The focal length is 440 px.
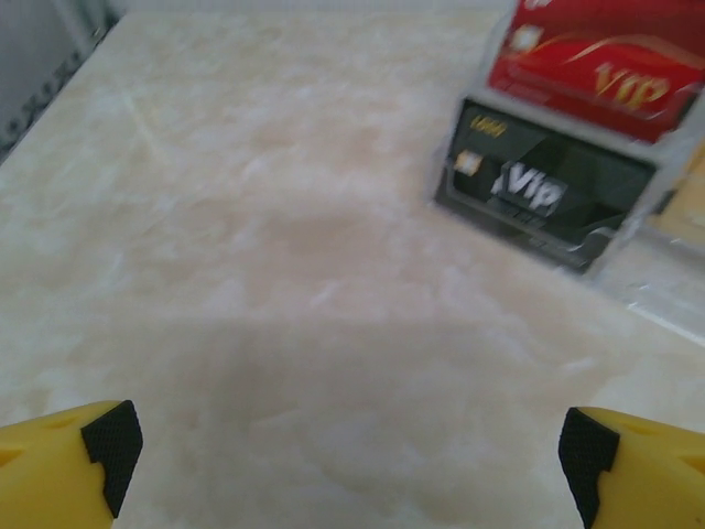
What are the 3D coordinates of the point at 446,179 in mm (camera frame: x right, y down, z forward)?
(54, -47, 230)

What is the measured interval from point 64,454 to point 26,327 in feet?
0.581

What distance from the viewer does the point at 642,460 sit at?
0.069 m

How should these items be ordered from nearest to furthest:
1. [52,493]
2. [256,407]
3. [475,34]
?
[52,493] < [256,407] < [475,34]

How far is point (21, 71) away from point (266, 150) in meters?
0.250

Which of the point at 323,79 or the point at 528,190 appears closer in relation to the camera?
the point at 528,190

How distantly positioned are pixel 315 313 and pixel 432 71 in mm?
222

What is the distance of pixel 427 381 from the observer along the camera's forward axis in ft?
0.607

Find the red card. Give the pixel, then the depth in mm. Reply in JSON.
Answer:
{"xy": [600, 66], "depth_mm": 190}

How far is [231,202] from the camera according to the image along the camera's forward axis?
0.834 ft

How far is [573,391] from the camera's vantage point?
0.589 feet

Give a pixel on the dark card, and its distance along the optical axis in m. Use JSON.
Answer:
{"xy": [545, 187], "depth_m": 0.199}

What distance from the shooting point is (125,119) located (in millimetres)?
310

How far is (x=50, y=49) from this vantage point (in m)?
0.385

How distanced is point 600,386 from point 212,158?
0.814 feet

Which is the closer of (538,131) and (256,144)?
(538,131)

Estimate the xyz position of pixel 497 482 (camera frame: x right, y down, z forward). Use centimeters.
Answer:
(5.7, 8.0, 16.1)

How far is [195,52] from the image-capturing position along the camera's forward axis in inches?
14.22

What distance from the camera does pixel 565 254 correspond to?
207mm
